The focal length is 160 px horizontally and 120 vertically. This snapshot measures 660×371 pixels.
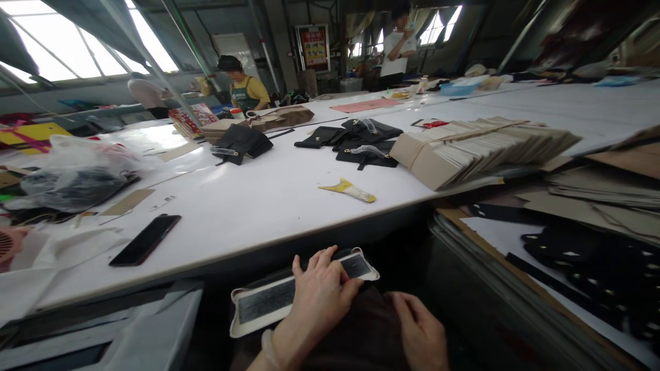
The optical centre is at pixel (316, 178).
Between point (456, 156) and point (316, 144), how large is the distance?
1.762ft

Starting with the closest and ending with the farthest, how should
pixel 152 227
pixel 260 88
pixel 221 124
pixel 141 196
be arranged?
pixel 152 227
pixel 141 196
pixel 221 124
pixel 260 88

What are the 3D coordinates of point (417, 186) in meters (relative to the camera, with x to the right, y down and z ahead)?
(0.302, 0.030, 0.480)

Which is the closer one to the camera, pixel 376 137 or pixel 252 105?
pixel 376 137

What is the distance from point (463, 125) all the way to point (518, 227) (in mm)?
450

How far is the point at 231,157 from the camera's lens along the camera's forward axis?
70.0 centimetres

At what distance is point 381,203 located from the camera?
0.436 metres

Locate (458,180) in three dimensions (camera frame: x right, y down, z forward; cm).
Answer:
(42.4, 0.8, 47.9)

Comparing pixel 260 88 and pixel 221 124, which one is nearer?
pixel 221 124

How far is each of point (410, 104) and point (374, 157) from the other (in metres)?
1.037

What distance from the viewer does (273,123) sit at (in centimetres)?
106.1

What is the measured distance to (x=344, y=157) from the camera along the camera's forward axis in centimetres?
64.5

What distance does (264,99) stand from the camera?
172.2 cm

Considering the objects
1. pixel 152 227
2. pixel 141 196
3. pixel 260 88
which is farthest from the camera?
pixel 260 88

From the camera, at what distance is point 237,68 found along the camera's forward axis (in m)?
1.542

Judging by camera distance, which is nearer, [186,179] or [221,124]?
[186,179]

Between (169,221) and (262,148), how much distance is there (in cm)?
48.7

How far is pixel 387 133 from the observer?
76.4cm

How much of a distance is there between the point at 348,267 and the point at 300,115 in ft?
3.564

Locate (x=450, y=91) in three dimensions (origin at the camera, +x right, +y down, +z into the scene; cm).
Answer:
(111.2, -96.8, 132.9)

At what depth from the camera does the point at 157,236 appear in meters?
0.426

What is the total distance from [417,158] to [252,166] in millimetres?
622

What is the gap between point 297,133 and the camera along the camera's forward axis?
930mm
